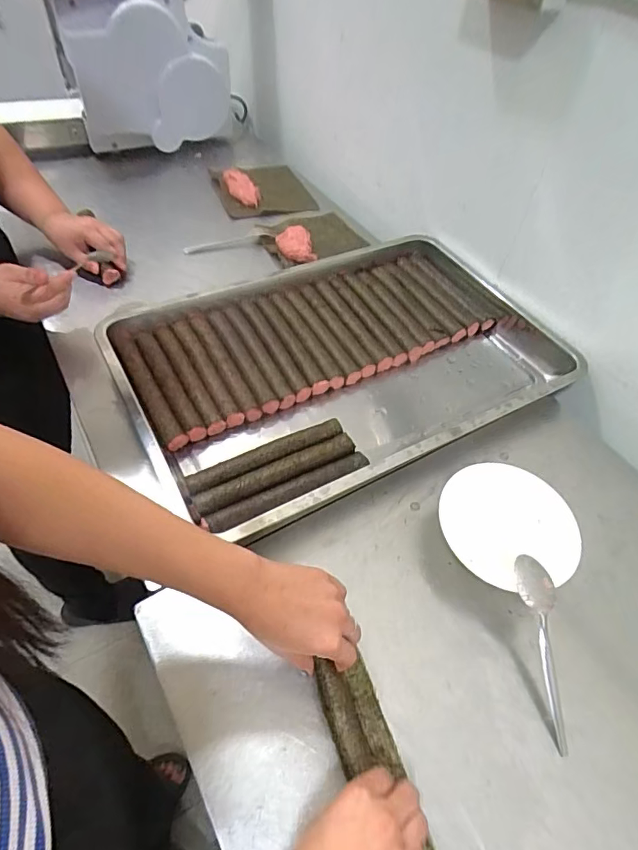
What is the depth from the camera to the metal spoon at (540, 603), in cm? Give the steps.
Opposite edges: (517, 556), (567, 755)
Physical size across the view ~ 19.1 cm
Apparent size = sqrt((567 - 517)**2 + (755 - 556)**2) = 205 px
Focal length ~ 480 px
Depth = focal length * physical size / apparent size = 480 * 19.1 / 205 = 44.7 cm
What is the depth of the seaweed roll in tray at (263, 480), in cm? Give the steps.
Opposite edges: (190, 509), (352, 441)
Physical size across the view ~ 20.3 cm
Apparent size = sqrt((352 - 190)**2 + (509 - 441)**2) = 176 px
Depth = focal length * physical size / apparent size = 480 * 20.3 / 176 = 55.4 cm
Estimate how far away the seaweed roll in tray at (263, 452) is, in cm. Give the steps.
Opposite edges: (186, 487), (340, 424)
Physical size across the view ~ 19.9 cm
Apparent size = sqrt((340 - 186)**2 + (487 - 424)**2) = 166 px
Depth = focal length * physical size / apparent size = 480 * 19.9 / 166 = 57.5 cm
